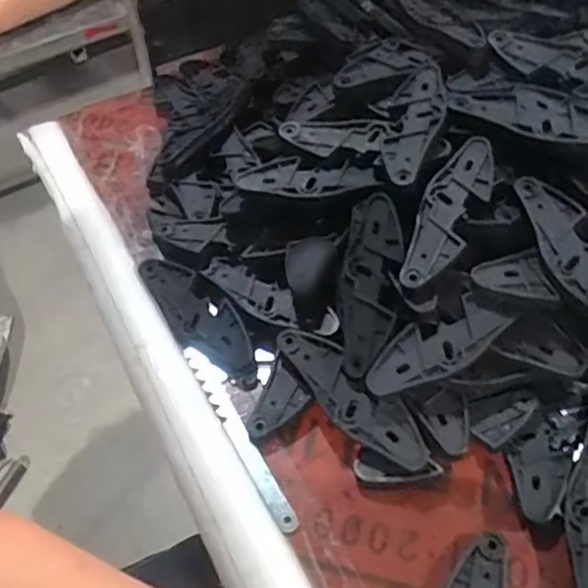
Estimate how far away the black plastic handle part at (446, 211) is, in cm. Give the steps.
Endpoints: (487, 138), (408, 288)
True size ≈ 11.6 cm
Size in the image = √((487 - 408)² + (288 - 138)²) = 170 px
Focal length ≈ 620 px
Distance = focal length · true size / size in the image = 620 · 11.6 / 170 = 42.3 cm
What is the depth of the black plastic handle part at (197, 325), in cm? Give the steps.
Endpoints: (140, 265), (257, 368)
True size ≈ 11.8 cm
Size in the image = √((257 - 140)² + (368 - 265)²) = 156 px
Distance = focal length · true size / size in the image = 620 · 11.8 / 156 = 46.9 cm
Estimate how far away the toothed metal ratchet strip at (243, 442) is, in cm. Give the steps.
Endpoints: (194, 349), (295, 531)
True size ≈ 14.2 cm
Size in the image = √((295 - 194)² + (531 - 349)²) = 208 px
Distance = focal length · true size / size in the image = 620 · 14.2 / 208 = 42.3 cm
